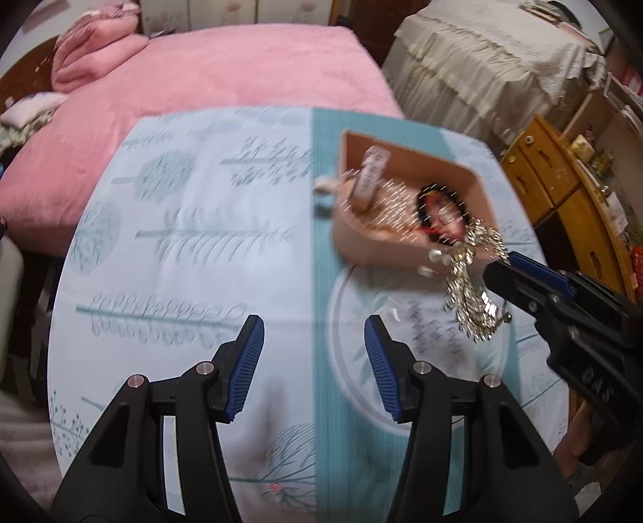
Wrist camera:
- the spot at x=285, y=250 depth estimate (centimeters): 21.8
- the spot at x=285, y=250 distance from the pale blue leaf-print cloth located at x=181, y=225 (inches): 4.2
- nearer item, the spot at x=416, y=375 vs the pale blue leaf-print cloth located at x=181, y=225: spot at x=416, y=375
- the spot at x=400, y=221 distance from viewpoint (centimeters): 24.0
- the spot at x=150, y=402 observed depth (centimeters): 6.0
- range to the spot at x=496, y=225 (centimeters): 21.0
